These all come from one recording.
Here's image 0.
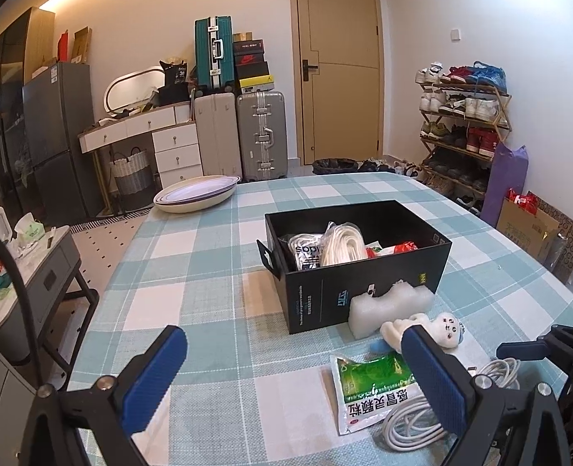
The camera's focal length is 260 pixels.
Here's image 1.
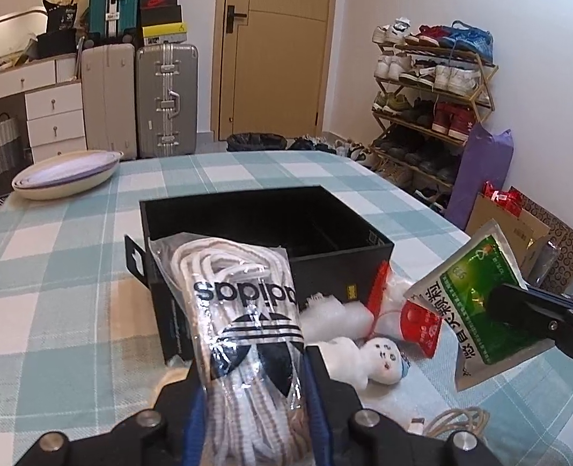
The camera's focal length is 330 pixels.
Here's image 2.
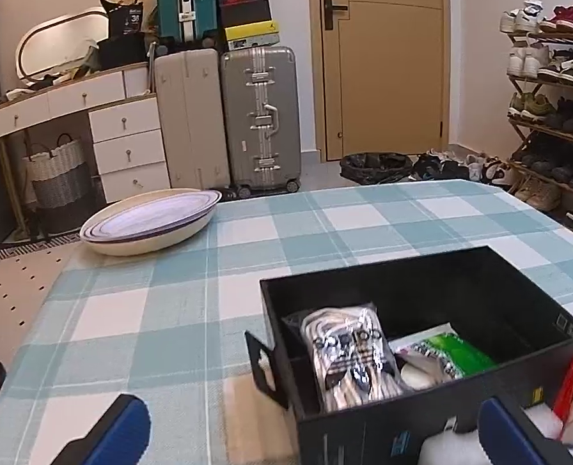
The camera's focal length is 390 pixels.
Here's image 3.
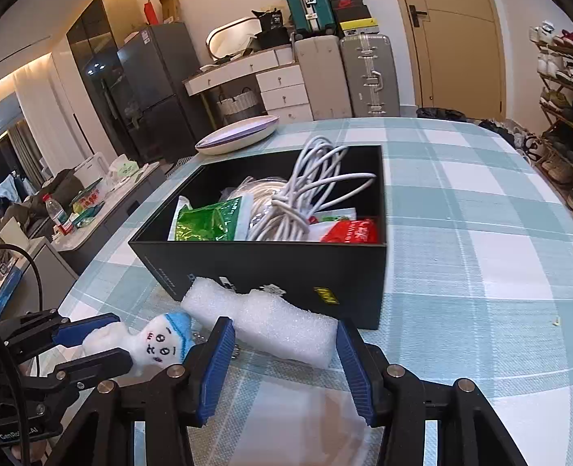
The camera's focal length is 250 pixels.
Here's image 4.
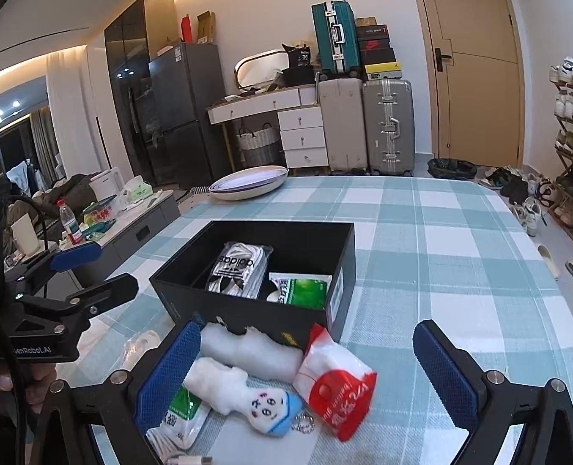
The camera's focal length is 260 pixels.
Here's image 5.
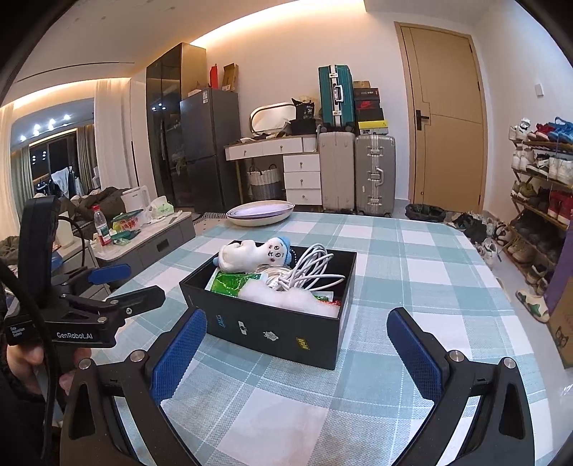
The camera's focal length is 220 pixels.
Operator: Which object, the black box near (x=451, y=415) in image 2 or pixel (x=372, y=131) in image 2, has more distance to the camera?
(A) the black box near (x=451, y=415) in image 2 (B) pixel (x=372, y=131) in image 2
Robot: (B) pixel (x=372, y=131) in image 2
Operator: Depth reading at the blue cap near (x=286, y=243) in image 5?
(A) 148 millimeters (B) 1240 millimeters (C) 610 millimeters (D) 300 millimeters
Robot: (D) 300 millimeters
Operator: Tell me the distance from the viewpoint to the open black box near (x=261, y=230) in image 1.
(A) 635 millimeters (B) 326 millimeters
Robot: (B) 326 millimeters
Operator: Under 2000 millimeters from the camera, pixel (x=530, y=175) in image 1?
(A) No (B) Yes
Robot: (B) Yes
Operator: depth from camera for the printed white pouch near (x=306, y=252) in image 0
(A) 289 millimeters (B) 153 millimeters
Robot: (A) 289 millimeters
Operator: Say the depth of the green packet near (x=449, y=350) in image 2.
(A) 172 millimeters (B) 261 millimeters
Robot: (B) 261 millimeters
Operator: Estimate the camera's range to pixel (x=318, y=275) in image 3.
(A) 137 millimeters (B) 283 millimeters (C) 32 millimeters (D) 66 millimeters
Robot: (A) 137 millimeters
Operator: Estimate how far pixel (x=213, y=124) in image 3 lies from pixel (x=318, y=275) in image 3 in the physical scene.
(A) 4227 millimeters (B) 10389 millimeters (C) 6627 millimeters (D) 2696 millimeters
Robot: (D) 2696 millimeters
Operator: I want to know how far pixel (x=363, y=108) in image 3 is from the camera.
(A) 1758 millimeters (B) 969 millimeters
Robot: (A) 1758 millimeters
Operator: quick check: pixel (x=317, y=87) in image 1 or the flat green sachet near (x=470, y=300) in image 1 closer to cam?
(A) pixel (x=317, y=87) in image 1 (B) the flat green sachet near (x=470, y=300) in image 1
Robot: (B) the flat green sachet near (x=470, y=300) in image 1
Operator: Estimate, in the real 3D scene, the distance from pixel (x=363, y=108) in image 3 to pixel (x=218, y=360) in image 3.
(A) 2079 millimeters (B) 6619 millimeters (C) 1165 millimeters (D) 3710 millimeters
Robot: (A) 2079 millimeters
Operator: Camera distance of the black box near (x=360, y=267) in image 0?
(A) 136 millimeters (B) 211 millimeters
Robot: (B) 211 millimeters
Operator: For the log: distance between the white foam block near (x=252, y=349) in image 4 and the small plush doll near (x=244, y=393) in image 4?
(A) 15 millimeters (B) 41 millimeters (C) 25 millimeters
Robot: (B) 41 millimeters
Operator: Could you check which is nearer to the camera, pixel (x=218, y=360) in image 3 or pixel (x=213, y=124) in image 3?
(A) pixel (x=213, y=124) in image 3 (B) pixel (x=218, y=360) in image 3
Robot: (B) pixel (x=218, y=360) in image 3
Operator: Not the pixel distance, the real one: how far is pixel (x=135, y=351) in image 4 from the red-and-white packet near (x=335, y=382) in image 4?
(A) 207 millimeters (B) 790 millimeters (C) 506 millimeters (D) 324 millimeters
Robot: (A) 207 millimeters
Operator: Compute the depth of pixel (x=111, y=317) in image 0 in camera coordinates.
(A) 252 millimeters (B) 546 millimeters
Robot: (A) 252 millimeters
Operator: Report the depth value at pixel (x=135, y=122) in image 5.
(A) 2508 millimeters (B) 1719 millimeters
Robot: (A) 2508 millimeters
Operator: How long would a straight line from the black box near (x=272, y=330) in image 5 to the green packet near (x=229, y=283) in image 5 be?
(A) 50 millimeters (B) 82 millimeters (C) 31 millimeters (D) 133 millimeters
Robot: (B) 82 millimeters
